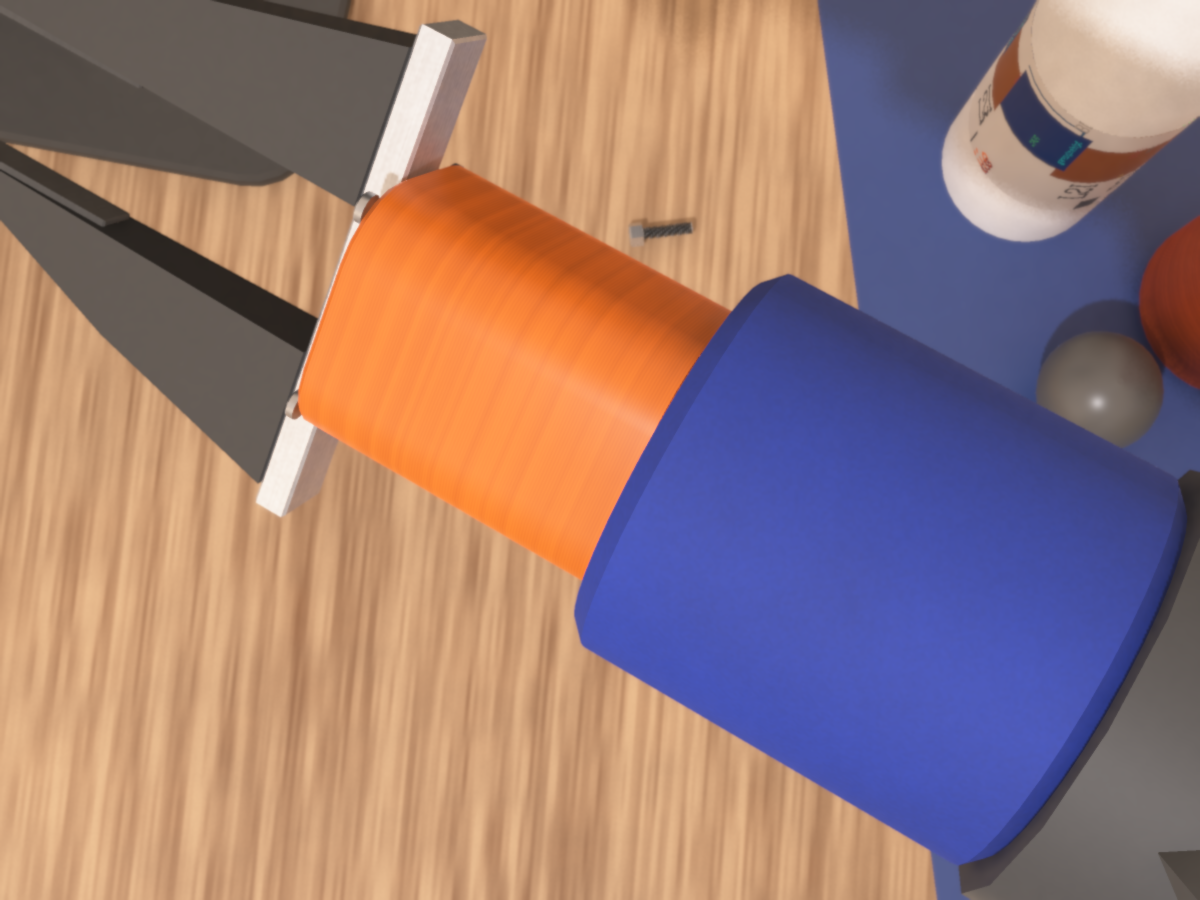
the depth at the ball at (1103, 386)? Answer in cm. -> 50.9
Depth reading at the bolt at (656, 232)? Answer in cm. -> 55.3
The spot at pixel (595, 710) — depth? Answer in cm. -> 53.5
I'm trying to figure out if the spot at pixel (969, 10) or the spot at pixel (152, 67) is closer to the camera. Which? -> spot at pixel (152, 67)
Verify: the spot at pixel (873, 306) has smaller depth from the camera than the spot at pixel (1055, 152). -> no
depth of the spot at pixel (568, 580)
Answer in cm. -> 54.1
From this vantage point, how far off is the spot at pixel (639, 200)? Answer in cm. -> 56.0
Calculate the distance from the bolt at (656, 232) to the spot at pixel (639, 200). Answer in cm. -> 1.6
